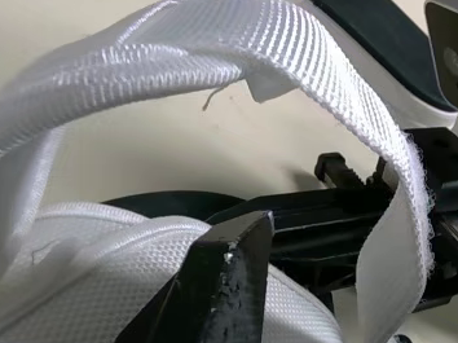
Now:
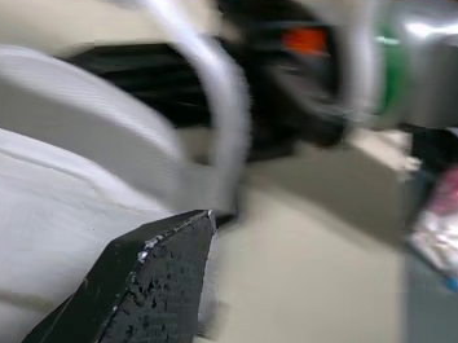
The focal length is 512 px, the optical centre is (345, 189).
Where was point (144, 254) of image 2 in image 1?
on the gripper
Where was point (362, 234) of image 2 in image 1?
out of view
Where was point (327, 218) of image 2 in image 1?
out of view
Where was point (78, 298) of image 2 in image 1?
on the gripper
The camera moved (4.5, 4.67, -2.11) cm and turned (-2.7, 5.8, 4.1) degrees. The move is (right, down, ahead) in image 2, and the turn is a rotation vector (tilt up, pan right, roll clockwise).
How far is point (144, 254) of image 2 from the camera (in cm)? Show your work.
Same point in image 1: it moves with the camera, so can't triangulate
Estimated depth ≈ 7.2 cm
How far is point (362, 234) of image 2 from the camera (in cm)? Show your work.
Same point in image 1: out of view, so can't triangulate
Estimated depth ≈ 27.1 cm
